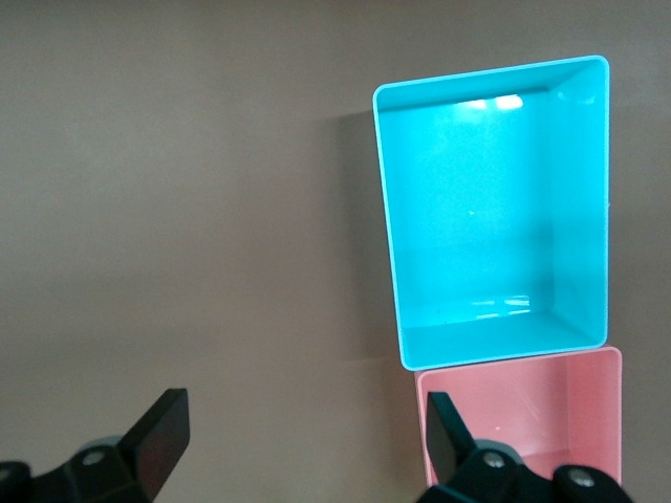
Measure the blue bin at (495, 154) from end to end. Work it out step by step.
Physical size: about 32.0 cm
Edges: (489, 70), (520, 356)
Size in the image = sqrt((520 - 489)^2 + (356 - 70)^2) = 288 px
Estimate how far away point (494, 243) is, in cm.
54.6
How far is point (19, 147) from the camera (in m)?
0.52
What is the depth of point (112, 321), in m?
0.57
